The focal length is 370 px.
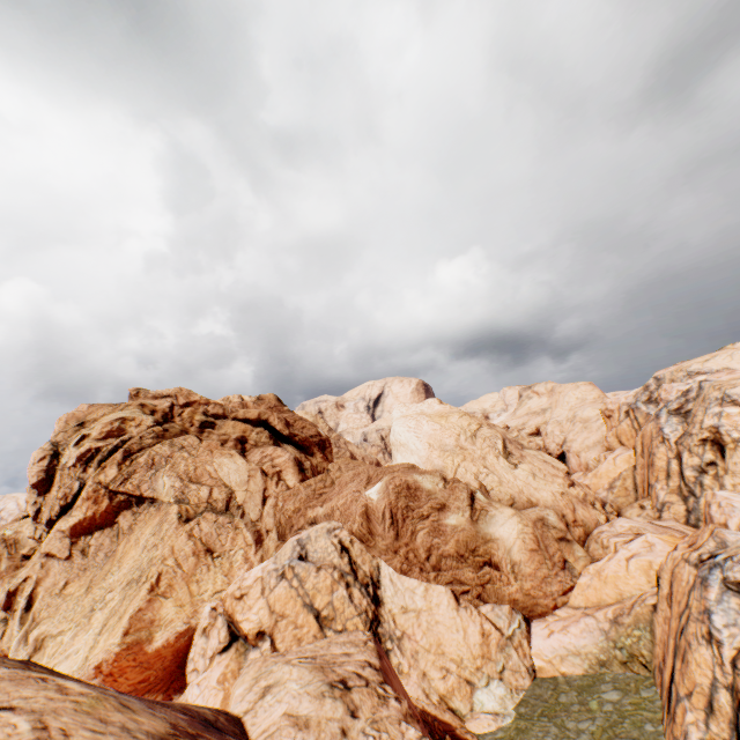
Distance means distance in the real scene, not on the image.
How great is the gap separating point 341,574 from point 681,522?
3036 centimetres

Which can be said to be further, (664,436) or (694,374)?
(694,374)

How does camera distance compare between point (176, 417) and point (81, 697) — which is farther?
point (176, 417)

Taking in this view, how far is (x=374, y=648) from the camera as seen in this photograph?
29.9 ft

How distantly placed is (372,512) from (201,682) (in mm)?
14536

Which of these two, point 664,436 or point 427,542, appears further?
point 664,436

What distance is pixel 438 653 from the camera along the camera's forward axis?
23125mm

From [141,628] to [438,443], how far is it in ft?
94.4

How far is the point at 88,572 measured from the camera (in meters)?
29.0

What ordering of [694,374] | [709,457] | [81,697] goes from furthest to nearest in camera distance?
1. [694,374]
2. [709,457]
3. [81,697]

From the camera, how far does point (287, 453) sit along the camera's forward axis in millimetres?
42438

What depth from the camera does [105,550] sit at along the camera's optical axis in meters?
30.2

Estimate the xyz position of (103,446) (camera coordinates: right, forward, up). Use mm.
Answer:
(-24311, 33750, -7014)

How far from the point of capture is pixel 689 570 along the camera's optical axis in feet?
58.2

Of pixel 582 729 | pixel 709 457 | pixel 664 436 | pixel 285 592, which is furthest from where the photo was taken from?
pixel 664 436

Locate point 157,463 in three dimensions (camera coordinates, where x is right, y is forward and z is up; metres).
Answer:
(-19.68, 34.31, -8.63)

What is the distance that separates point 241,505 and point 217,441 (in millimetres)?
7699

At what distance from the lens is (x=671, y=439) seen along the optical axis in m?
35.5

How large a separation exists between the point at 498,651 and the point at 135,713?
26390 millimetres

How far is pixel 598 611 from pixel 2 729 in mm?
30148

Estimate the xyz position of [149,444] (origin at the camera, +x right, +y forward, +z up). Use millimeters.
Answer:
(-21282, 35750, -7206)

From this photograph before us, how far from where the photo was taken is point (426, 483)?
3022 centimetres

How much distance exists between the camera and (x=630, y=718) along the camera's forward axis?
17.6 metres
